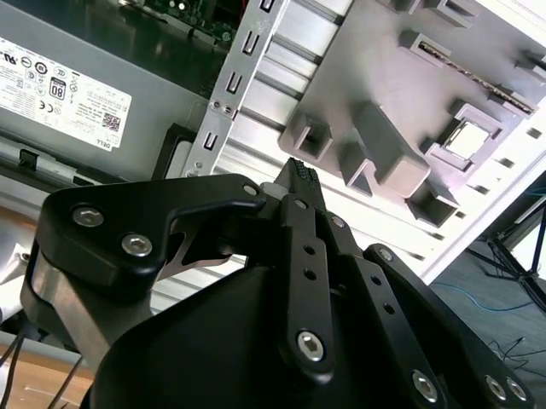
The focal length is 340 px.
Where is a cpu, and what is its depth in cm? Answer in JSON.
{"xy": [467, 140], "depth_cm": 35.2}
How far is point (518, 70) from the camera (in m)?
0.326
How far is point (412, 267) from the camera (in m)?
0.474
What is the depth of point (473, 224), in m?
0.432
